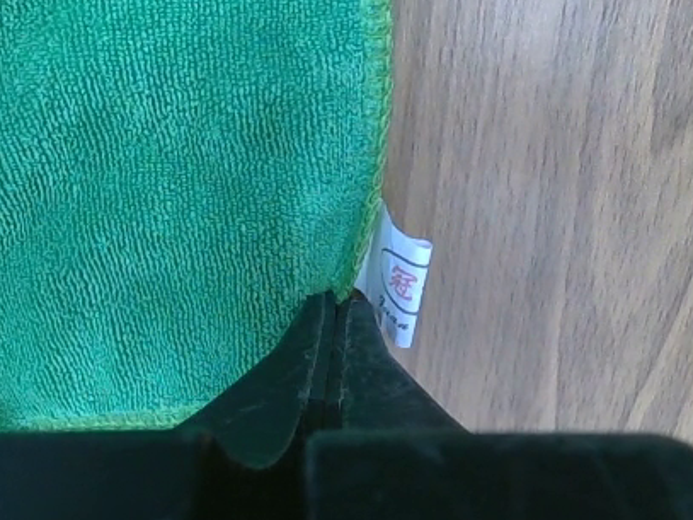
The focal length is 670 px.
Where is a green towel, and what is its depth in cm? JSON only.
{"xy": [106, 106], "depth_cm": 12.9}
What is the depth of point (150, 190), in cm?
13.8
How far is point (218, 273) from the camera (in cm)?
14.7
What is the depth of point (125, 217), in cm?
14.0
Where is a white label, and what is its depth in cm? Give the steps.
Position in the image: (402, 280)
Edge pixels: (361, 269), (424, 283)
Apparent size = sqrt((424 - 361)^2 + (283 - 269)^2) = 65 px
Physical size ≈ 1.4 cm
Distance from the camera = focal length * physical size / apparent size = 670 * 1.4 / 65 = 14.4 cm
